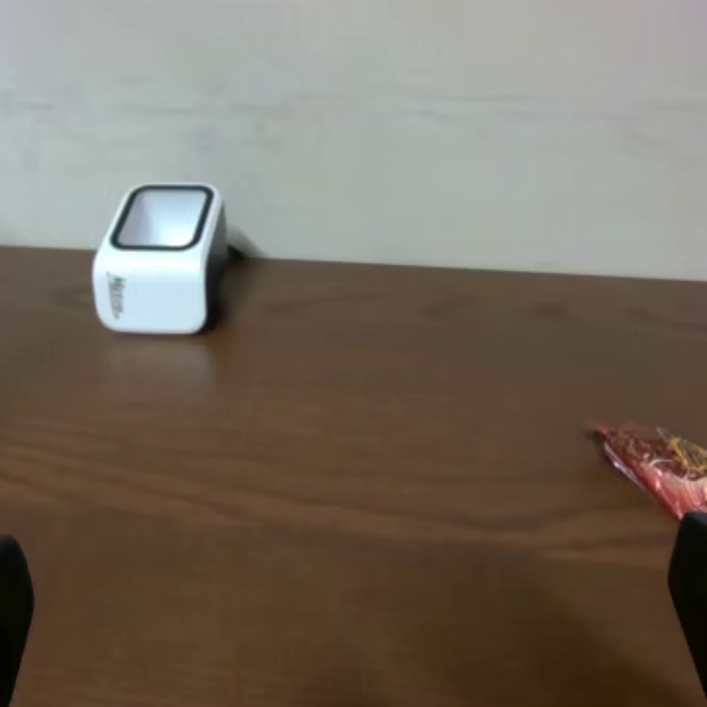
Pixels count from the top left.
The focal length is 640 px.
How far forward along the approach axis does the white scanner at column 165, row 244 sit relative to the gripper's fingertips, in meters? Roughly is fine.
about 0.42 m
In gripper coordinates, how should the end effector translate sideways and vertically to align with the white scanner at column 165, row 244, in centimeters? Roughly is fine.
left by 14 cm; down by 6 cm
